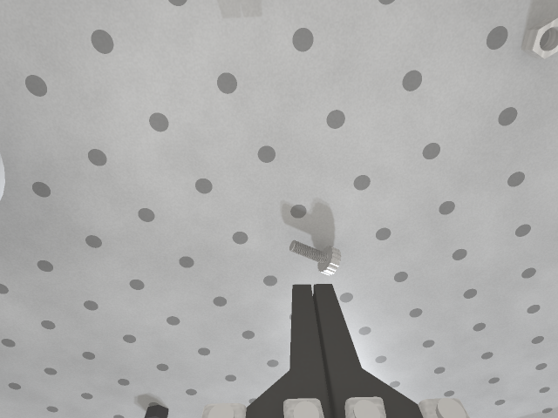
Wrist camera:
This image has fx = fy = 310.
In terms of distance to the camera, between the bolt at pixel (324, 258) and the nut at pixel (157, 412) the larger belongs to the nut.
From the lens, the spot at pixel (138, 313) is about 15.2 cm away.
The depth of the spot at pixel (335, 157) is 11.6 cm.
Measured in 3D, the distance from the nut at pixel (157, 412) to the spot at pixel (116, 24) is 20.4 cm.
